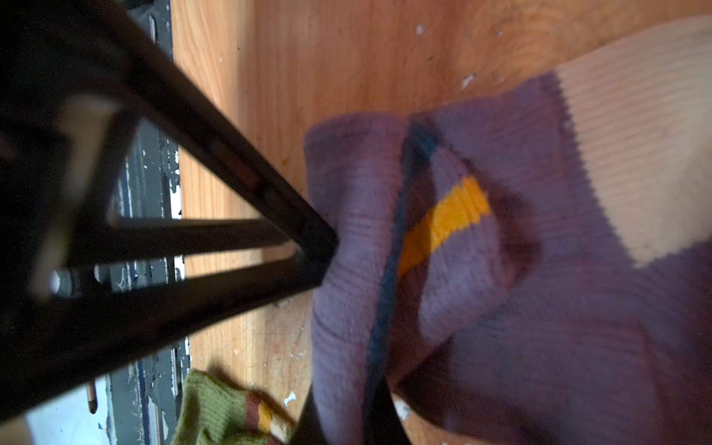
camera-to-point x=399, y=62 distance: 0.087 m.
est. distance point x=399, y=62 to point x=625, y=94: 0.061 m.
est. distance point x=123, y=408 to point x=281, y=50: 0.304 m.
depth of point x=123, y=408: 0.220 m.
